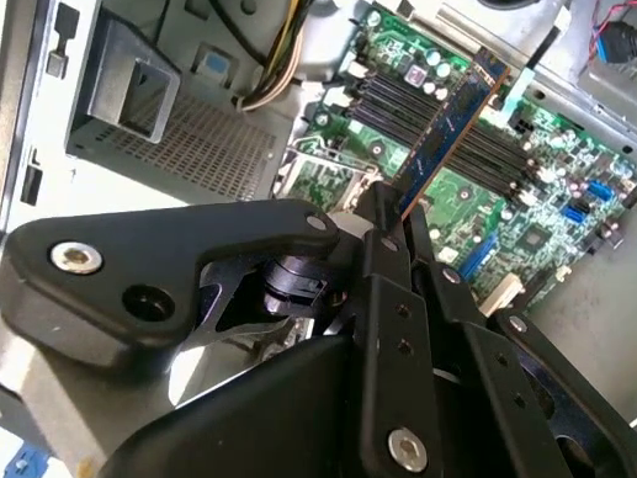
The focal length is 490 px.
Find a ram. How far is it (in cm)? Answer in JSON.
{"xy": [452, 122], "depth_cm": 14.5}
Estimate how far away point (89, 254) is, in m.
0.071
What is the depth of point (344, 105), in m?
0.312
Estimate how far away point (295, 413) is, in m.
0.069
